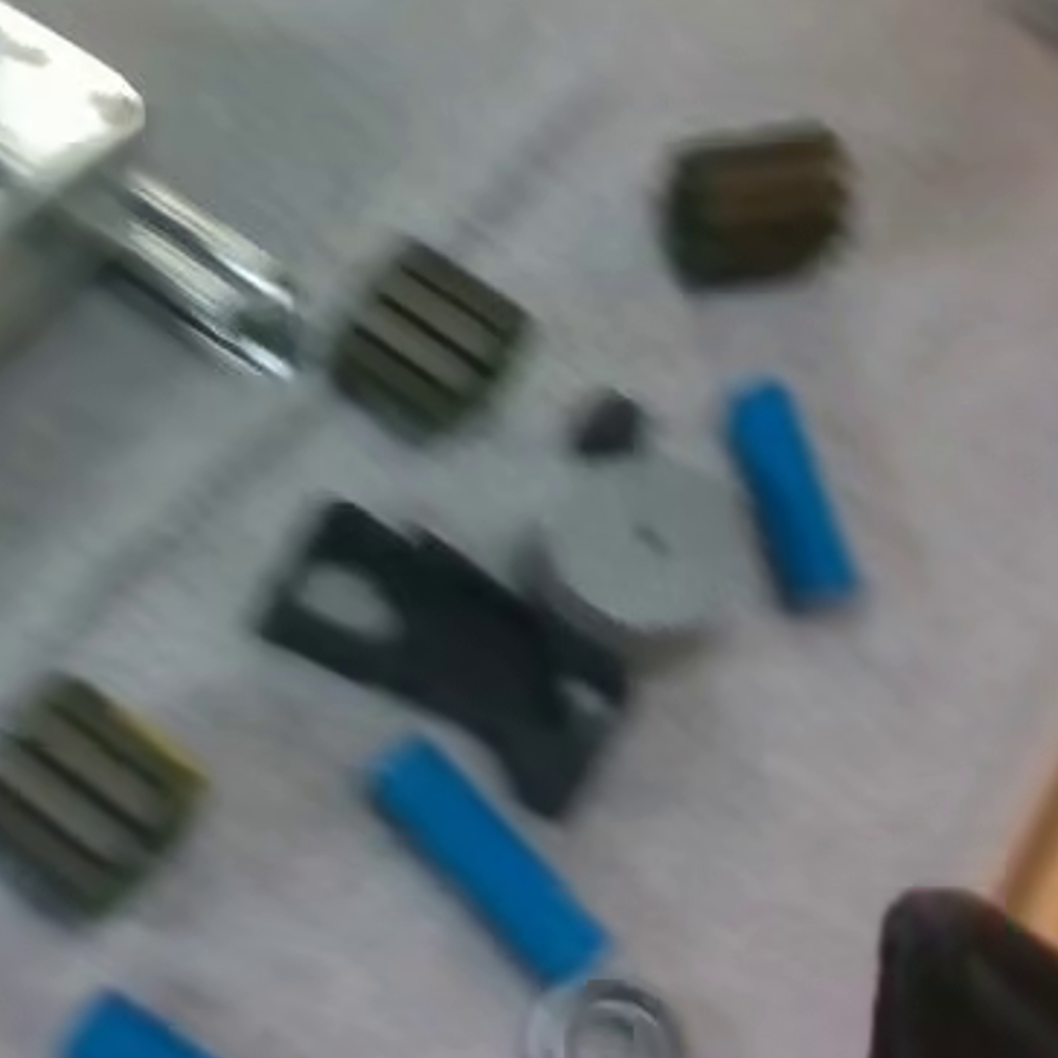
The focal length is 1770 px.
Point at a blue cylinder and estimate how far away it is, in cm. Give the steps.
Position in the image: (425, 794)
Edges: (384, 754), (589, 972)
Span in pixels = sqrt((589 - 384)**2 + (972 - 754)**2) = 299 px
True span ~ 6.2 cm
Depth = focal length * true span / span in pixels = 1770 * 6.2 / 299 = 36.7 cm
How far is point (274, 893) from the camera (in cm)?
38.2
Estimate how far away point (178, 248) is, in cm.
45.3
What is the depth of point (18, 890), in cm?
37.8
